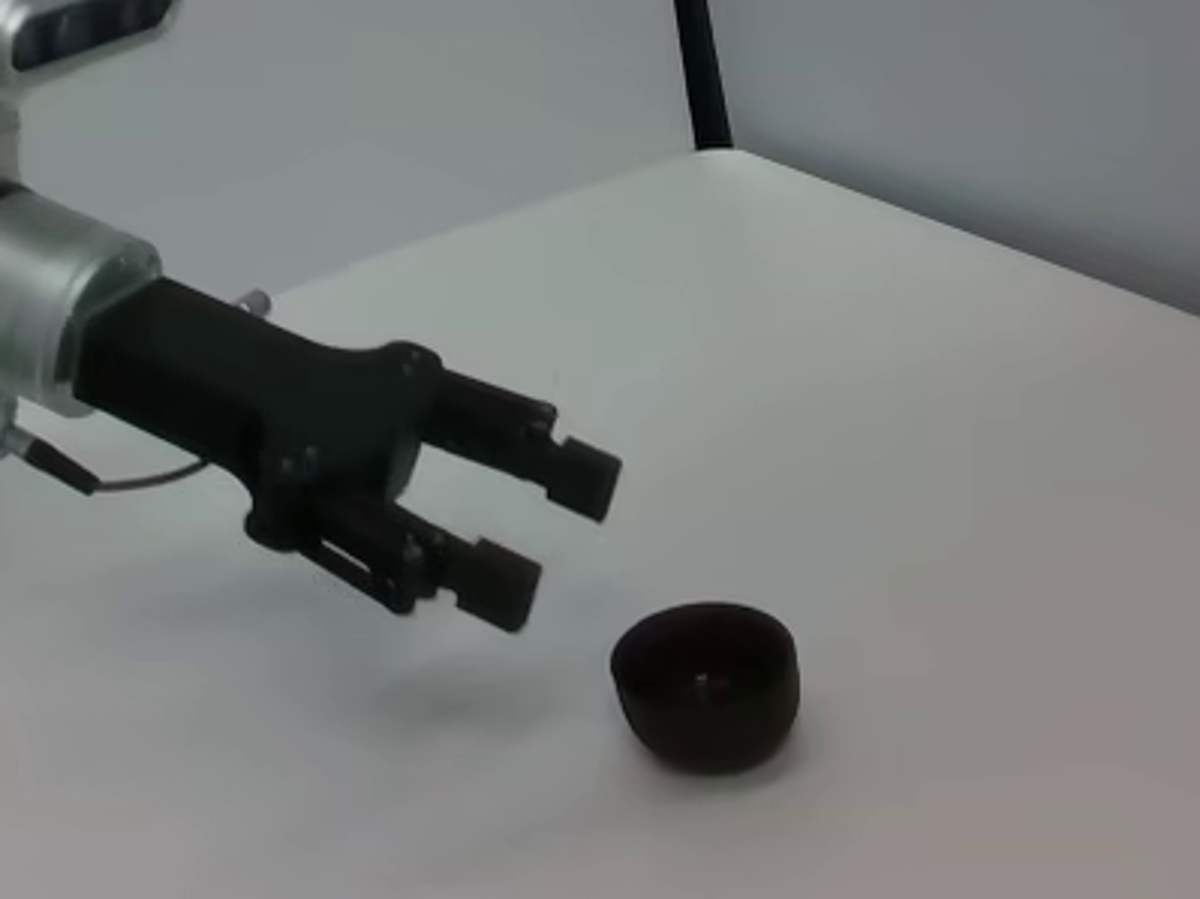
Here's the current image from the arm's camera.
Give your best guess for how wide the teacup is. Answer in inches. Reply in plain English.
About 1.9 inches.
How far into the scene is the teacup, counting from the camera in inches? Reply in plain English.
The depth is 20.1 inches.
